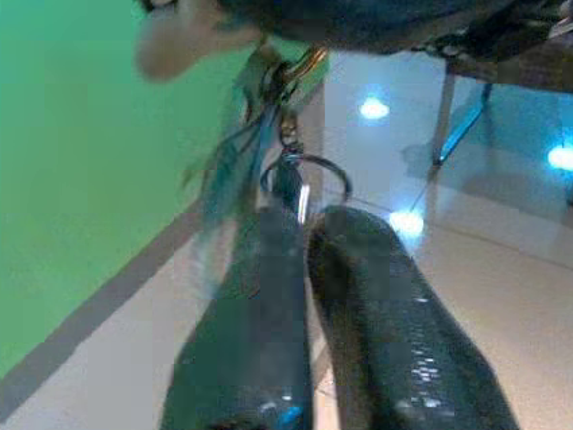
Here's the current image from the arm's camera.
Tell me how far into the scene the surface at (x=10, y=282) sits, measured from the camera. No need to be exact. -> About 14 inches from the camera.
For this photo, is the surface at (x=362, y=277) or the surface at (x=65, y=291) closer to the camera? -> The surface at (x=362, y=277) sits closer.
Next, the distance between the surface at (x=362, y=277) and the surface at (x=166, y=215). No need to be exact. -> Just about 16 inches.
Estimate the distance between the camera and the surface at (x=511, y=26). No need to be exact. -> About 5 inches.
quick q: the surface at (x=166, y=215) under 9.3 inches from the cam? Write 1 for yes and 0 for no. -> 0
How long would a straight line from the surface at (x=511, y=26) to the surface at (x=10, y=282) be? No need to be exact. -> They're about 13 inches apart.
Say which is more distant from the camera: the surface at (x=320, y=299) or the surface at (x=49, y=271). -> The surface at (x=49, y=271) is more distant.
